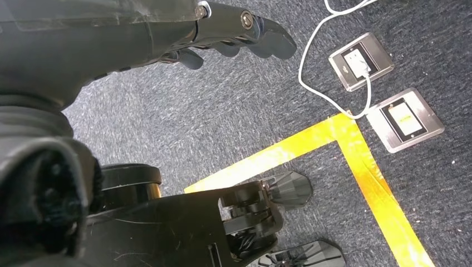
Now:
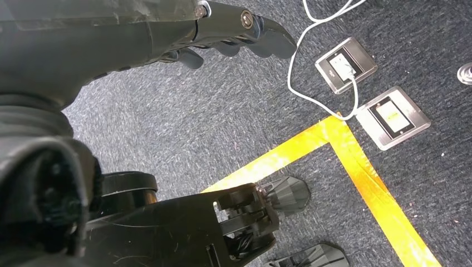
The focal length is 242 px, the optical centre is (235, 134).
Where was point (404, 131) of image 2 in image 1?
[415, 135]
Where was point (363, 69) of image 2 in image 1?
[379, 67]
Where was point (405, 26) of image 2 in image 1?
[428, 25]
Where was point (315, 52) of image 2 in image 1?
[330, 45]
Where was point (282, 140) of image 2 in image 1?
[288, 134]
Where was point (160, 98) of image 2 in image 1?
[166, 82]
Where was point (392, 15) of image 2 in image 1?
[416, 12]
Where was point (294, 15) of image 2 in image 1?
[311, 4]
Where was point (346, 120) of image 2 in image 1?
[356, 119]
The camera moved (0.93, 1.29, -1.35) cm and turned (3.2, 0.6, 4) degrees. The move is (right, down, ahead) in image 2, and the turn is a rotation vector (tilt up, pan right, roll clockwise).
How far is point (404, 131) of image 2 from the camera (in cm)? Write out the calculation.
Match in image 1: (415, 135)
Lens distortion: small
Without the rotation = (415, 135) rotated by (-3.2, -0.6, -4) degrees = (411, 136)
Parallax in x = 411 - 404 = 7 px, too small to triangulate
Depth ≈ 63.7 cm
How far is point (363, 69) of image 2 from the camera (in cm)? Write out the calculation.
Match in image 1: (379, 67)
Lens distortion: small
Without the rotation = (379, 67) rotated by (-3.2, -0.6, -4) degrees = (369, 72)
Parallax in x = 369 - 363 = 6 px, too small to triangulate
Depth ≈ 70.7 cm
